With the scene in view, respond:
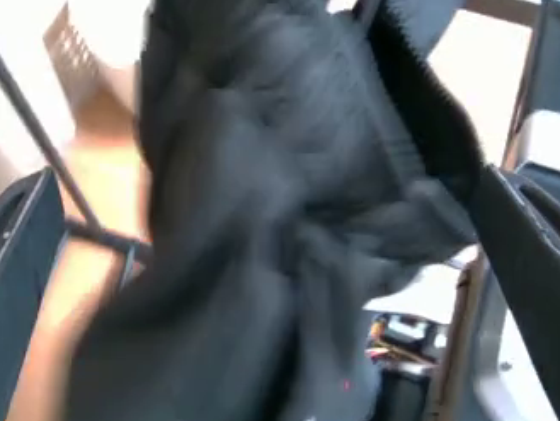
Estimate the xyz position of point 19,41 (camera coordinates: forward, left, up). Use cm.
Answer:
(105.7, 52.0, 33.6)

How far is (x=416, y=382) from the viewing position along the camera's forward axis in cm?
103.3

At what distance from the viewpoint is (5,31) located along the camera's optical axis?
1005 millimetres

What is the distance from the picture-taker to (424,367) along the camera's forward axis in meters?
1.046

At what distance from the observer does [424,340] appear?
1.087m

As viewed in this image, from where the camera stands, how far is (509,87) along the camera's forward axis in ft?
5.257

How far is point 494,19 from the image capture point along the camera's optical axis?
169.6 centimetres

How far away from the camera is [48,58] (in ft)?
3.937

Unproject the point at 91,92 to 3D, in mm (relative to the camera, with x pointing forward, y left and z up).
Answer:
(1490, 525, 324)

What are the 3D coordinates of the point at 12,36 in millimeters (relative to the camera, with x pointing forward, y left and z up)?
(1033, 522, 339)

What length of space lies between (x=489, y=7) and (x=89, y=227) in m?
1.301

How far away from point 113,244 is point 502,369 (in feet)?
3.529

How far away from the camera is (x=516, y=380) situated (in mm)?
406

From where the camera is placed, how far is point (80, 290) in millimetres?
1283
